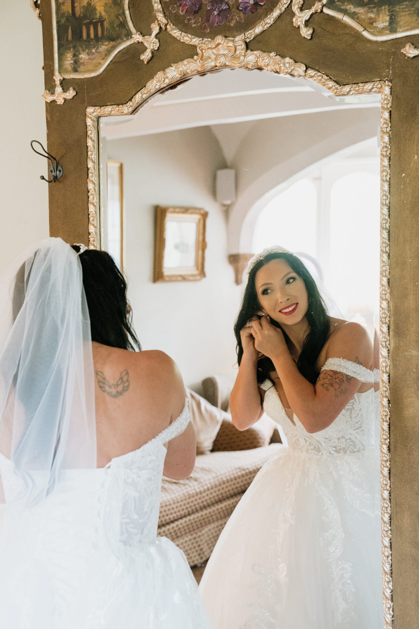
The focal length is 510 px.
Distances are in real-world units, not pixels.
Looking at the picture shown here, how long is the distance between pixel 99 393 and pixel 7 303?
346mm

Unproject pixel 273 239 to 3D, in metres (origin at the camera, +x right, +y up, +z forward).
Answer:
(0.21, 0.24, 1.64)

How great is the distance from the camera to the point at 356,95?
1.52 meters

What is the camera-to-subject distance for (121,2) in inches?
68.5

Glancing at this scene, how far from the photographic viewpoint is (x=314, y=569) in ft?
5.01

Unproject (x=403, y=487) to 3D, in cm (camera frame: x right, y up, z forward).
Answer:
(58, -52, 154)

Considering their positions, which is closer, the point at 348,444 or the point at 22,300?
the point at 22,300

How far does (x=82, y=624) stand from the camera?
120 cm

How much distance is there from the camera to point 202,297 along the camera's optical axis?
1748 millimetres

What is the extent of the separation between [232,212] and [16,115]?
1.09m

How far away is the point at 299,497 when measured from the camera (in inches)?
63.3

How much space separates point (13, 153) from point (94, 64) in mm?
564

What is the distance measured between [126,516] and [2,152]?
5.28 feet

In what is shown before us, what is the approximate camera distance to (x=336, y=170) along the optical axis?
157 centimetres

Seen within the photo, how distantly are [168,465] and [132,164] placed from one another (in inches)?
41.2

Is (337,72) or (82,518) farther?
(337,72)

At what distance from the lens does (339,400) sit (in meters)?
1.55

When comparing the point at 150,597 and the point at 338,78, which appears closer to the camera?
the point at 150,597

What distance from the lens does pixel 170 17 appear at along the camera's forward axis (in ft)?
5.58

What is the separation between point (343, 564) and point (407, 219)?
104 cm

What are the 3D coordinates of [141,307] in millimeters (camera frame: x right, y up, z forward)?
(-243, 26, 1847)
